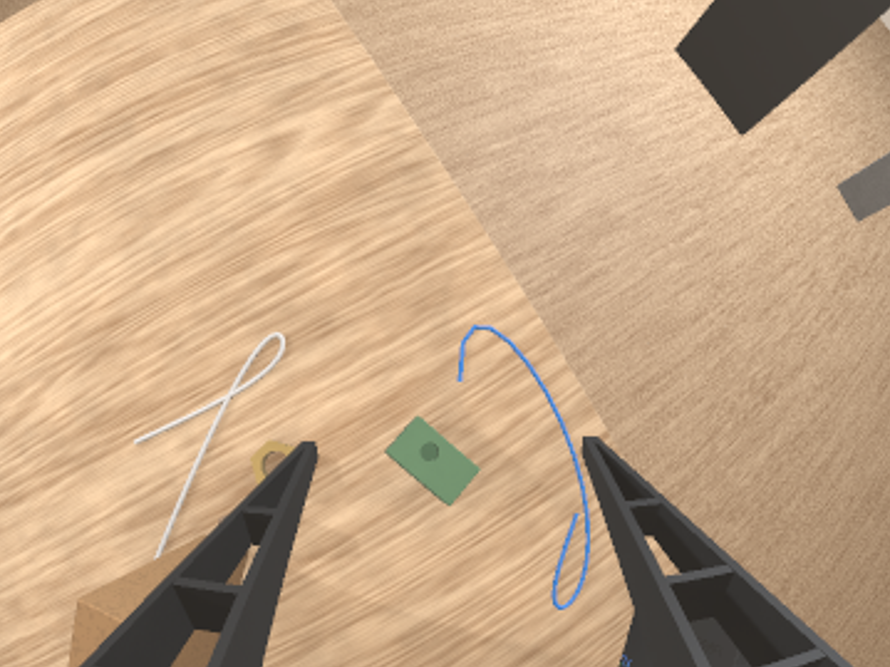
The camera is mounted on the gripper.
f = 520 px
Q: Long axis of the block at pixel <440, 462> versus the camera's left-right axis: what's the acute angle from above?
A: 41 degrees
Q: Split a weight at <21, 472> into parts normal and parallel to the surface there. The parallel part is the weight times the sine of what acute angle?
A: 0 degrees
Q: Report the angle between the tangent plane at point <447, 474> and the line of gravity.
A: 89 degrees
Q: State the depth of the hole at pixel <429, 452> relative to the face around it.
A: 0.01m
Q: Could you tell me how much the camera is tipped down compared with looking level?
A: 73 degrees
